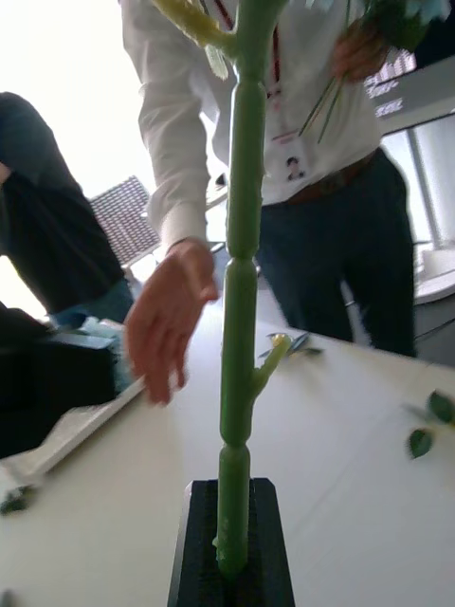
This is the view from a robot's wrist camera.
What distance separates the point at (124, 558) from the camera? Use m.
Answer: Estimated at 0.516 m.
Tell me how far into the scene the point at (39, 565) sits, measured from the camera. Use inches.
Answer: Roughly 22.5 in from the viewpoint.
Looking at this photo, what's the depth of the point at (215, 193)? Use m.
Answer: 2.849 m, roughly.
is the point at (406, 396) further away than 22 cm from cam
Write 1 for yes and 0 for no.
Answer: 1
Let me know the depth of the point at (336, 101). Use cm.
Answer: 69.7 cm.
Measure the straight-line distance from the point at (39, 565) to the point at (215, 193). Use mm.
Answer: Roughly 2613 mm.
